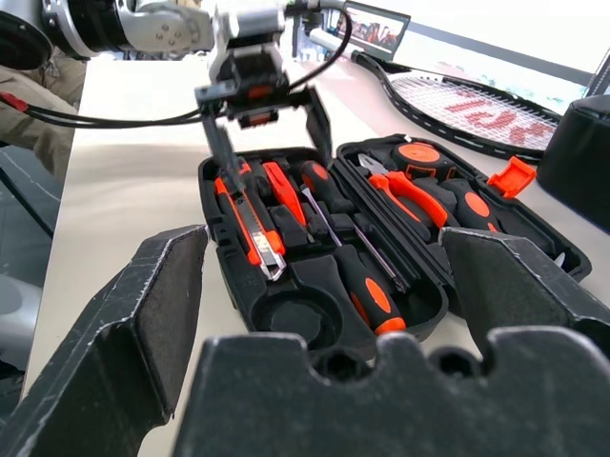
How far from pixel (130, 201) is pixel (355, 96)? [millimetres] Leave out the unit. 441
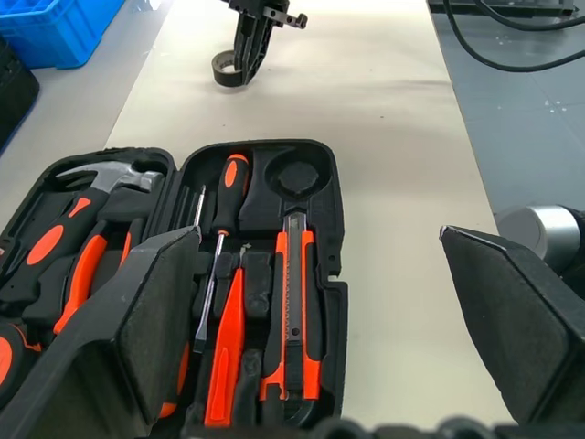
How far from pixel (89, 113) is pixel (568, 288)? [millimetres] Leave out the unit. 505
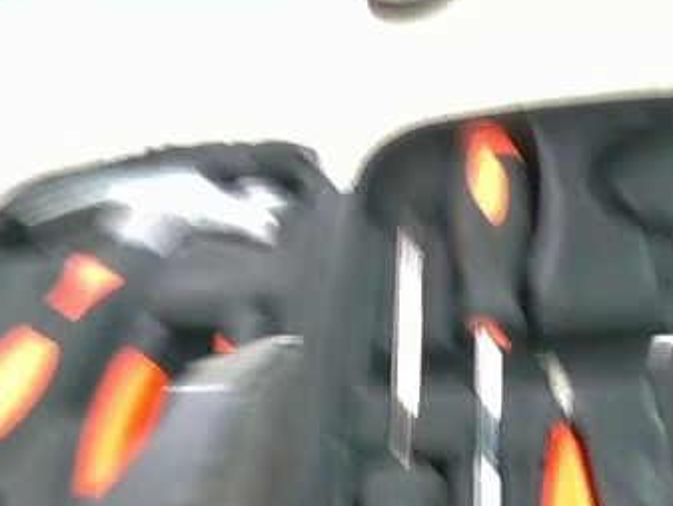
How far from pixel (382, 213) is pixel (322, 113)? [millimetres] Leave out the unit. 91
